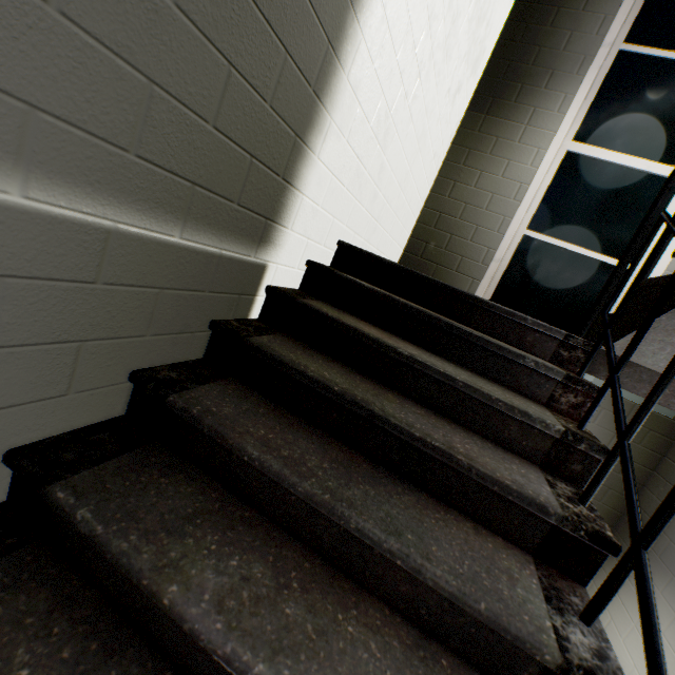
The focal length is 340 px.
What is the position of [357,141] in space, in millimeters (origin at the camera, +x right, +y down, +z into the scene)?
(101, -1014, 1750)

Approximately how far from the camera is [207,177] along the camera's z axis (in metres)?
1.03

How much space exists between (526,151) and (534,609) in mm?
3733

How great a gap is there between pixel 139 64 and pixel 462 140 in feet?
11.5

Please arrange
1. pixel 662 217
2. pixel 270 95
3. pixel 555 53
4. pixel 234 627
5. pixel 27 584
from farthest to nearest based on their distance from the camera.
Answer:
pixel 555 53 > pixel 662 217 > pixel 270 95 > pixel 27 584 > pixel 234 627

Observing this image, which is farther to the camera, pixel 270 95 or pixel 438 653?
pixel 270 95

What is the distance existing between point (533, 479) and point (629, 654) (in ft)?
9.04

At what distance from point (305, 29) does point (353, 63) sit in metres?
0.39

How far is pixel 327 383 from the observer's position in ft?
3.94

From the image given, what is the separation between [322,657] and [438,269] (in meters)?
3.43

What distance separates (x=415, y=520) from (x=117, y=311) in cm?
104

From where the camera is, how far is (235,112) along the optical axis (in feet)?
3.34

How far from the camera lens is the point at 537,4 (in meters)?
3.16

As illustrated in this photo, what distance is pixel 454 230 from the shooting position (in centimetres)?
355

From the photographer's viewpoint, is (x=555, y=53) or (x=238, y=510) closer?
(x=238, y=510)

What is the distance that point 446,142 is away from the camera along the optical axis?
3350 mm

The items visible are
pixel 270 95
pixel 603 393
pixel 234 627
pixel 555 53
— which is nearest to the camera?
pixel 234 627

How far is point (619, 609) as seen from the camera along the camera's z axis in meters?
2.76

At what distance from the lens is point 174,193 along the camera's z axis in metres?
0.96

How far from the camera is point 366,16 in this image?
136 cm

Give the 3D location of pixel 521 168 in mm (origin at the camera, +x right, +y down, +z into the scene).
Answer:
(1800, -1656, 3301)

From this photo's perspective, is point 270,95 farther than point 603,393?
No

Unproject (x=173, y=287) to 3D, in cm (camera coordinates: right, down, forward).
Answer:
(-54, -16, 111)
